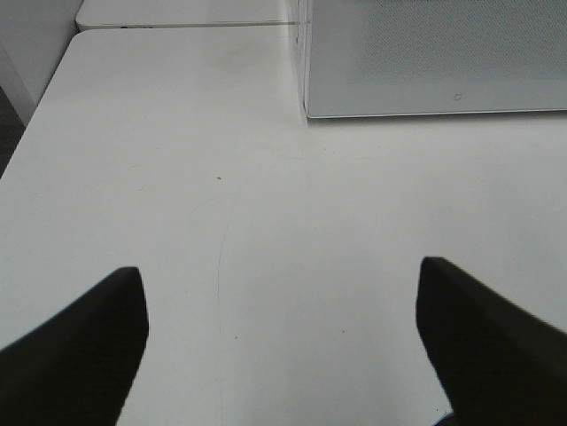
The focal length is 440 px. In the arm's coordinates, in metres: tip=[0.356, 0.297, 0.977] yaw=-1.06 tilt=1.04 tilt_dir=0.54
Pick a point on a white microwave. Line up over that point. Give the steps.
White microwave: pixel (375, 57)
Where the gripper would land: below the image
Gap right in the image ≈ 0.095 m
Gap up in the image ≈ 0.354 m
Image right, in the arm's axes = (cos(yaw), sin(yaw)) = (cos(-1.06), sin(-1.06)) = (0.489, -0.872)
Image up, in the arm's axes = (-sin(yaw), cos(yaw)) = (0.872, 0.489)
Move = gap right · image right + gap up · image up = 0.095 · (0.489, -0.872) + 0.354 · (0.872, 0.489) = (0.355, 0.090) m
Goal = tip + move = (0.356, 0.297) + (0.355, 0.090) = (0.711, 0.387) m
Distance to move = √(0.355² + 0.090²) = 0.366 m
Lined up already (within 0.02 m)? 0.366 ≥ 0.02, so no
